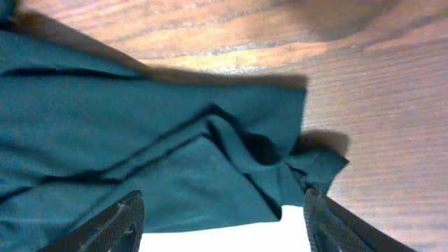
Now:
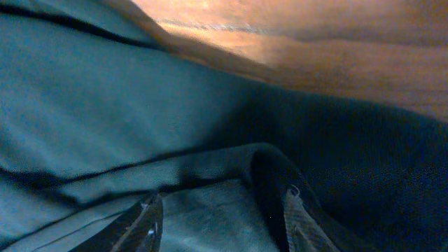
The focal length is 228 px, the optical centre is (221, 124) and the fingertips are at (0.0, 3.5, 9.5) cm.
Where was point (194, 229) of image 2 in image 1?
[187, 166]
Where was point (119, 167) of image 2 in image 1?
[138, 151]
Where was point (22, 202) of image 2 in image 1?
[77, 193]
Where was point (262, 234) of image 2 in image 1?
[221, 157]
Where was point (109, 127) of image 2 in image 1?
[126, 128]
